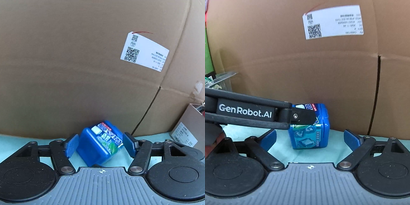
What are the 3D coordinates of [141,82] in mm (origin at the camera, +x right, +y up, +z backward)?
(59, 31, -172)

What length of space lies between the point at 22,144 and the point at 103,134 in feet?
0.448

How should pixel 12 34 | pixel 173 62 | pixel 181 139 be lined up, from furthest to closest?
1. pixel 181 139
2. pixel 173 62
3. pixel 12 34

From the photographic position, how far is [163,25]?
0.408 ft

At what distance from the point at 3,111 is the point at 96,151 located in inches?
5.79

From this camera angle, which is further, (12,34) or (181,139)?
(181,139)

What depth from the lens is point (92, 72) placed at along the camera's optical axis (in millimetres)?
141

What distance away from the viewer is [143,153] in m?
0.076

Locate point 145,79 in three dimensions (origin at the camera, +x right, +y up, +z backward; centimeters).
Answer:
(6.7, 3.6, -17.1)

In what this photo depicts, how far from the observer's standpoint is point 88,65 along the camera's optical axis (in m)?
0.134

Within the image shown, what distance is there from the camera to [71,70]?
13.1 cm

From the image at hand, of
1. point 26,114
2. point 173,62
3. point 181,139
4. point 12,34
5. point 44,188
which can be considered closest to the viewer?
point 44,188

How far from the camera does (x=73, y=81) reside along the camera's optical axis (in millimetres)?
140

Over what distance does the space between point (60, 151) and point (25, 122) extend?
0.106 metres

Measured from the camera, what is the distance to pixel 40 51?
0.106m

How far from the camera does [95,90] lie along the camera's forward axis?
0.514 feet

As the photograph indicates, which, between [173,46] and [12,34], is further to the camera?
[173,46]

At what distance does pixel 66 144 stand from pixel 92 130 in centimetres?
6.0

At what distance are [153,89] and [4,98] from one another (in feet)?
0.759

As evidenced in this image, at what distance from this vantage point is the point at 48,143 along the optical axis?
0.565 ft

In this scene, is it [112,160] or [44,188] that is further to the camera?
[112,160]

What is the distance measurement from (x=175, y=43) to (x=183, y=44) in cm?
2.5

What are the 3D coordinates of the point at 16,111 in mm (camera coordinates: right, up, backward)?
(-121, -11, -133)
